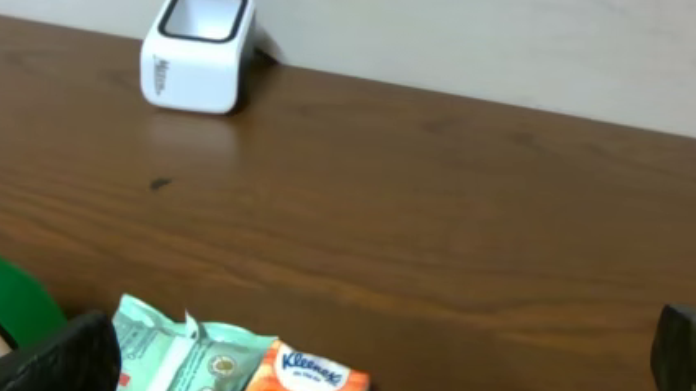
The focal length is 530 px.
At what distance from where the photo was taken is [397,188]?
0.430 meters

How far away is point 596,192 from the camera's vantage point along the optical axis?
45.6cm

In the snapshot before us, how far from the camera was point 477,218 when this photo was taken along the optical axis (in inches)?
16.10

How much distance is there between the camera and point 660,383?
94 mm

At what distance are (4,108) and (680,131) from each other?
66.9 centimetres

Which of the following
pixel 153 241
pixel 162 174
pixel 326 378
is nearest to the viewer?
pixel 326 378

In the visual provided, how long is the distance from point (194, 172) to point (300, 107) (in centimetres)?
14.9

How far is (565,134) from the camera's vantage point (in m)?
0.542

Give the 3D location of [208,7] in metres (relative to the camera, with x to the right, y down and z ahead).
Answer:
(-0.134, -0.182, 0.509)

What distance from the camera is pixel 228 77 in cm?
47.4

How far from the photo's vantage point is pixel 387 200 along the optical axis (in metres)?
0.416

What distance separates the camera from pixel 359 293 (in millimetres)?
333

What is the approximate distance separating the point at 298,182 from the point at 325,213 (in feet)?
0.141

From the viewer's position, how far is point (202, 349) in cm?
25.1

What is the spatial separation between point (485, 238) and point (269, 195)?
0.539 feet

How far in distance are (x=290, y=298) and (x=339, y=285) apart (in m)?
0.032

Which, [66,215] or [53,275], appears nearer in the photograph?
[53,275]

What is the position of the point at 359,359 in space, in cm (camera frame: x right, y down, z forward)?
(0.7, 8.8, 29.4)

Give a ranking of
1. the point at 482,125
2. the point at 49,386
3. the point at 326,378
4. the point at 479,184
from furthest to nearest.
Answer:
1. the point at 482,125
2. the point at 479,184
3. the point at 326,378
4. the point at 49,386

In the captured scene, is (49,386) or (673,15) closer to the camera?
(49,386)

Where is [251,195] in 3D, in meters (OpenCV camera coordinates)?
(-0.072, -0.001, 0.405)

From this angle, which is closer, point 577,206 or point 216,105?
point 577,206

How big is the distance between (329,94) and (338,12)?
9.0 cm
